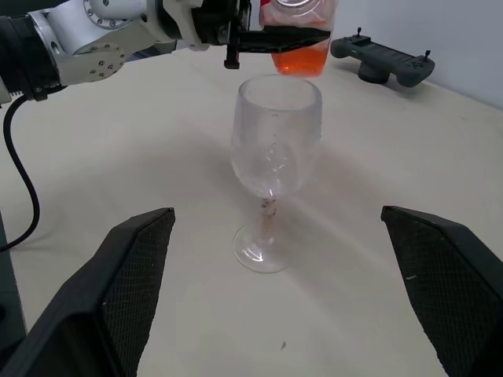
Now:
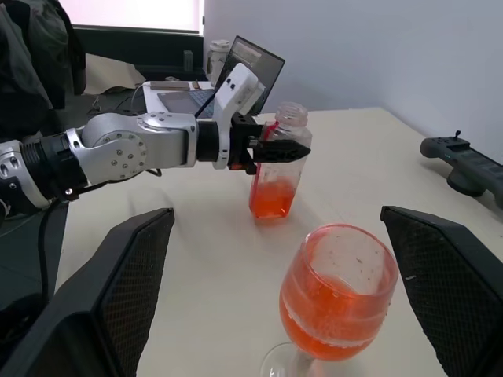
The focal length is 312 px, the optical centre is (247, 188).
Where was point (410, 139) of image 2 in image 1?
hidden
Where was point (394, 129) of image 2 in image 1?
hidden
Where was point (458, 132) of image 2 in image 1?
[359, 29]
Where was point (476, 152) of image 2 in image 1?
[377, 45]
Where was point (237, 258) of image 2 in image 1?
[188, 174]
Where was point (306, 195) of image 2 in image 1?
hidden
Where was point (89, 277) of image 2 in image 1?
on the gripper
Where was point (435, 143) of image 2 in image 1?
[341, 42]
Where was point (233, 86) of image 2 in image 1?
out of view
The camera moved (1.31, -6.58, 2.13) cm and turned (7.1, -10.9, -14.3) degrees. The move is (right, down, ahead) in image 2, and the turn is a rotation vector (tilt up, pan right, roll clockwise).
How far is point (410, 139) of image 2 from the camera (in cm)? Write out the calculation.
Same point in image 1: hidden, so can't triangulate
Depth ≈ 72.9 cm
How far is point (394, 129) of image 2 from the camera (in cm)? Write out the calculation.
Same point in image 1: hidden, so can't triangulate
Depth ≈ 76.3 cm
